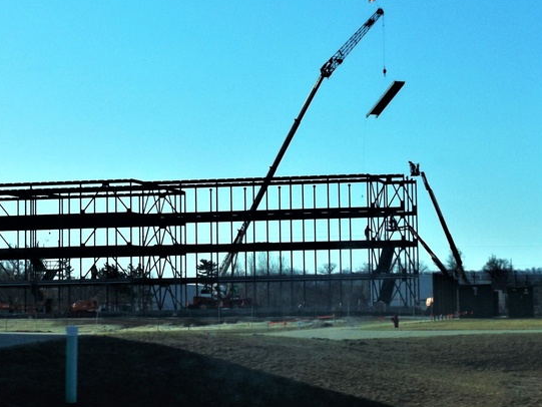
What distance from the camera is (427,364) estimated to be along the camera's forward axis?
22.1m

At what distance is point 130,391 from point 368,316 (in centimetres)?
5114

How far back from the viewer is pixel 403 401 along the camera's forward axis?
14.6m

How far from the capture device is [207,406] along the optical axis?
46.5ft

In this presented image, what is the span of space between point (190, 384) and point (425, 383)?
4052 millimetres

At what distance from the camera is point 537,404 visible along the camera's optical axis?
1453 centimetres

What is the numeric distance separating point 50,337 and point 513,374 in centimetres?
1004

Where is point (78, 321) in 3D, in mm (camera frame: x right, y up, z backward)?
(-9183, -5633, -48476)

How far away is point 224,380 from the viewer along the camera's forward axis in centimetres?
1616

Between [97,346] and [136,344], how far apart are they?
3.10 feet

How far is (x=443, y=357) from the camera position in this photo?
24.1 meters

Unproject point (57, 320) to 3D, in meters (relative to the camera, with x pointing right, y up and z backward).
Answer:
(-11.31, -6.20, -53.85)

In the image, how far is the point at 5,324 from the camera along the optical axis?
46.6 meters

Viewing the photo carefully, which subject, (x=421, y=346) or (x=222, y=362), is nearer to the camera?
(x=222, y=362)

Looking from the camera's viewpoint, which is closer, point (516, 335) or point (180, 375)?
point (180, 375)

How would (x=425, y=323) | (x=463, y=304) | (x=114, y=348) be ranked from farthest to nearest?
(x=463, y=304), (x=425, y=323), (x=114, y=348)

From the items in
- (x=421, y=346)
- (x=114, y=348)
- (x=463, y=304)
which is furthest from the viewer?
(x=463, y=304)

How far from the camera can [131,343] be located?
19615 millimetres

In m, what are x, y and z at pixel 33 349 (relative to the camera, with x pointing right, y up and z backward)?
(-4.27, -2.63, -18.28)

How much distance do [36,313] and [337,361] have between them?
5187 cm

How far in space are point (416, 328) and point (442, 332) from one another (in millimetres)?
4595

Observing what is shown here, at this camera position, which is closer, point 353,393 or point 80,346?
point 353,393

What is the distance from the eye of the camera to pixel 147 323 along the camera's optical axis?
48.6 meters
